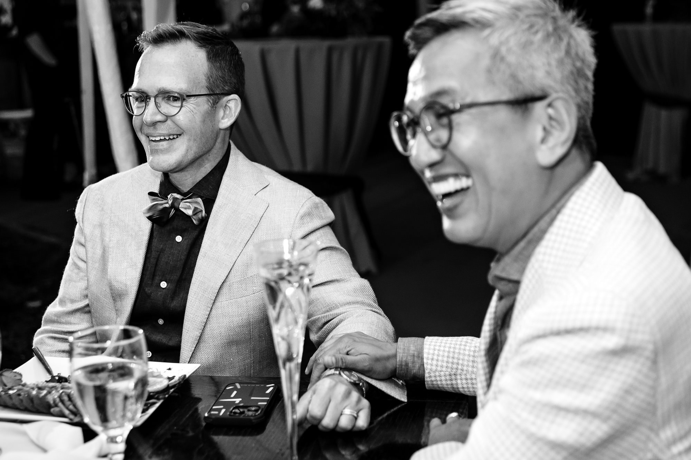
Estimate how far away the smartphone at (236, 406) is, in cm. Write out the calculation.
Edges: (203, 419), (277, 386)
Real size parallel to the image plane ≈ 8.8 cm
Size in pixels = sqrt((277 - 203)^2 + (419 - 386)^2) = 81 px
Focal length ≈ 1620 px
Distance = focal length * real size / size in pixels = 1620 * 8.8 / 81 = 176.0 cm
